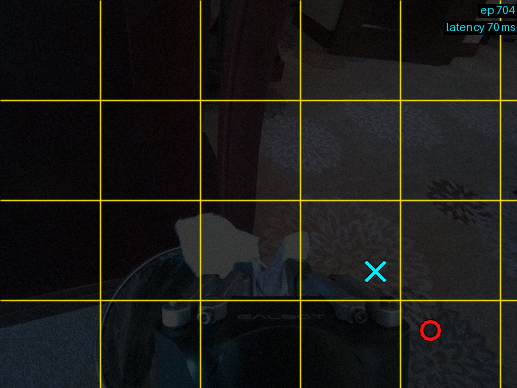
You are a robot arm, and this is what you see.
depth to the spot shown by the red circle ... 70 cm
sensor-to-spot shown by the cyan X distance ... 79 cm
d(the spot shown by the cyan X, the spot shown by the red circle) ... 17 cm
